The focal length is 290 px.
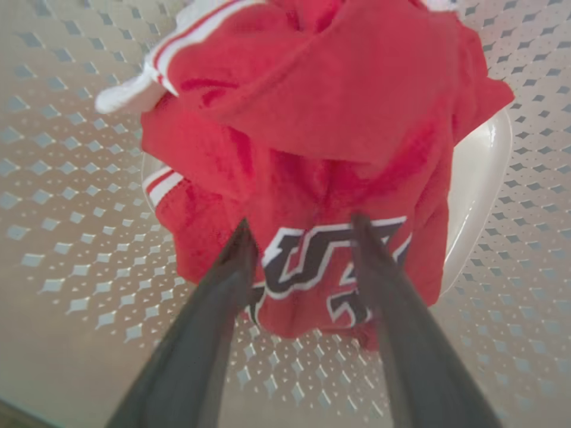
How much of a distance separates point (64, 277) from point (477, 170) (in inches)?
11.01

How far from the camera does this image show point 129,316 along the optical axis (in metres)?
0.147

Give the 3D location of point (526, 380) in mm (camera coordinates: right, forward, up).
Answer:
(126, 140, -88)

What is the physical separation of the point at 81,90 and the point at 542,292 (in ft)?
0.910

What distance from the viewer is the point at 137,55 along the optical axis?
16.6cm

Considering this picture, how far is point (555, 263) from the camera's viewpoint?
157 millimetres

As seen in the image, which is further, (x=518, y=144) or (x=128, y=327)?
(x=518, y=144)

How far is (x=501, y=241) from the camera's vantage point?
199mm

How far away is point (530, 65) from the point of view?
0.152m

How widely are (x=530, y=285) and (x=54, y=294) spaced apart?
257mm

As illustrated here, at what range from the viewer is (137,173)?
0.664 ft

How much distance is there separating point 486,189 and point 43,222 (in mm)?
287

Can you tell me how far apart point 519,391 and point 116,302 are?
0.210 metres

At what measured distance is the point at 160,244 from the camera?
0.196 metres

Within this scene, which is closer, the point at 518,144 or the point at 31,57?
the point at 31,57

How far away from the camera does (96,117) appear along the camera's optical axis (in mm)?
162

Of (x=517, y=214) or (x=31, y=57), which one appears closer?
(x=31, y=57)

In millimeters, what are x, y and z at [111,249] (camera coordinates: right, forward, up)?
(-97, 171, -20)

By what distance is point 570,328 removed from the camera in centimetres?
13.6

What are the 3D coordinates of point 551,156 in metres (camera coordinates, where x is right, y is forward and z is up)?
(0.174, 0.171, 0.037)

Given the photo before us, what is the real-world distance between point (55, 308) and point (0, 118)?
0.265ft

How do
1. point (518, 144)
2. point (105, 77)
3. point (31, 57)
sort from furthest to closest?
point (518, 144), point (105, 77), point (31, 57)

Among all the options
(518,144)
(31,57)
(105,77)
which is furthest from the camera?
(518,144)
